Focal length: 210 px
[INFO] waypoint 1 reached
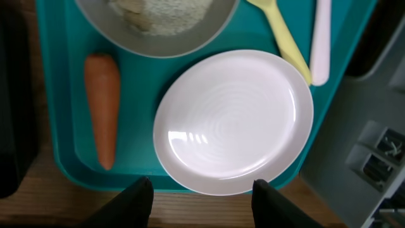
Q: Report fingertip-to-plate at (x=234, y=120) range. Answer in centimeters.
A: 15.8 cm
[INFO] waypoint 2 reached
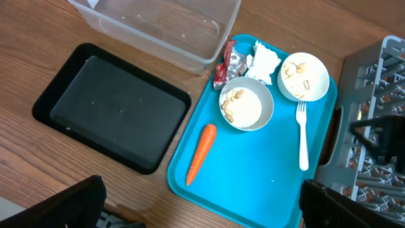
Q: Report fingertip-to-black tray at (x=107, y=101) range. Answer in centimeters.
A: 41.2 cm
